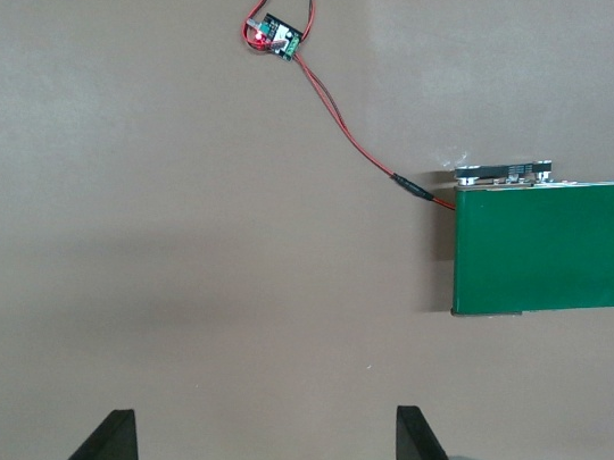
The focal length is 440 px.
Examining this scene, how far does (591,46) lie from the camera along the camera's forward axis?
540mm

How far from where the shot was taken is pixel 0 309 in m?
0.597

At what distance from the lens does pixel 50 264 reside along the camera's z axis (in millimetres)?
586

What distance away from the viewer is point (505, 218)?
1.668 ft

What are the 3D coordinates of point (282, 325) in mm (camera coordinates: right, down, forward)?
(-34, 133, 606)

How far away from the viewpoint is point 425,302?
60.1 cm

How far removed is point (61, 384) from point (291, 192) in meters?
0.438

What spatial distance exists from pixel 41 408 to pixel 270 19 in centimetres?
62.8

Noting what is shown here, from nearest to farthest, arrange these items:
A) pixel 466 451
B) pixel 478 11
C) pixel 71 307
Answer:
pixel 478 11
pixel 71 307
pixel 466 451

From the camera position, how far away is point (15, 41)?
533mm

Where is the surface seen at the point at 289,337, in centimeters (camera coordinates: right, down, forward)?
(-2.5, 15.1, 61.0)

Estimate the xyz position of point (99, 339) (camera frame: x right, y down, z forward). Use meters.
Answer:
(-0.294, 0.155, 0.607)

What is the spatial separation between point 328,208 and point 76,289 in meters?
0.361

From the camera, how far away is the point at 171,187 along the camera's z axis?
1.864 feet

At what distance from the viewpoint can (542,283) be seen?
52.0cm

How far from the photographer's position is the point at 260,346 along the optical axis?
612 mm

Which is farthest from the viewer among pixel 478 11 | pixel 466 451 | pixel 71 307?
pixel 466 451

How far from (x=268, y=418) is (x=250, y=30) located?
0.525 meters

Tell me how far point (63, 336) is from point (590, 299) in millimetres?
691

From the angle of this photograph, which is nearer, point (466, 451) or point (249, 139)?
point (249, 139)

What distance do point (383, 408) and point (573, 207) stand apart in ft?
1.202

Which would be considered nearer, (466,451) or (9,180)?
(9,180)
